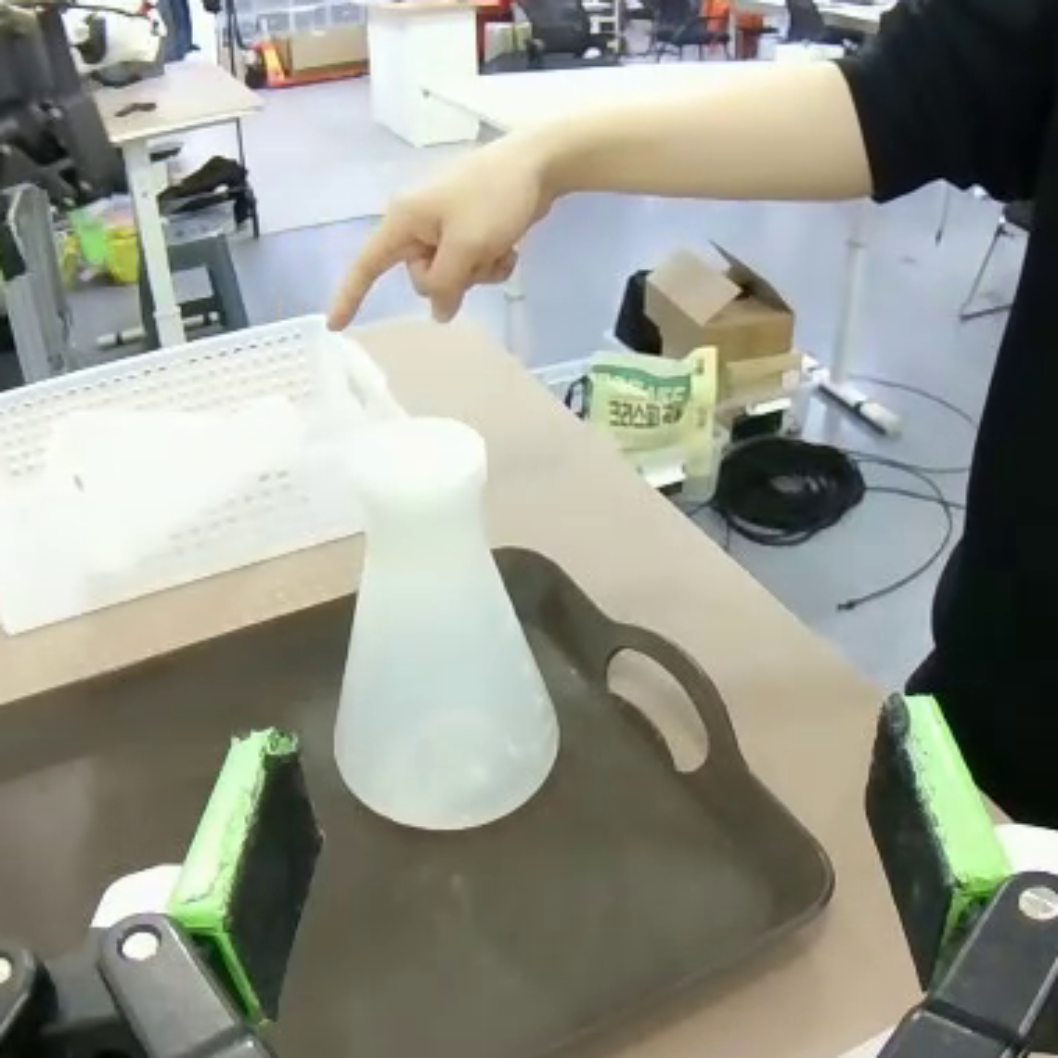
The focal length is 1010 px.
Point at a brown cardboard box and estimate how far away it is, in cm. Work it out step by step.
Position in the image: (728, 313)
Endpoints: (658, 323), (774, 291)
Size in pixels = sqrt((774 - 658)^2 + (323 - 291)^2) = 120 px
Actual size: about 26.5 cm
Depth = focal length * actual size / size in pixels = 1010 * 26.5 / 120 = 223.0 cm
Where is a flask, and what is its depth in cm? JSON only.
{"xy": [444, 719], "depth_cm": 39.9}
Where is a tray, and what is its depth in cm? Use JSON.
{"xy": [455, 956], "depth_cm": 37.4}
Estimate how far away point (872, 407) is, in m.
2.40
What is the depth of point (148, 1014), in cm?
8.0
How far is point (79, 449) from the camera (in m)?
0.57
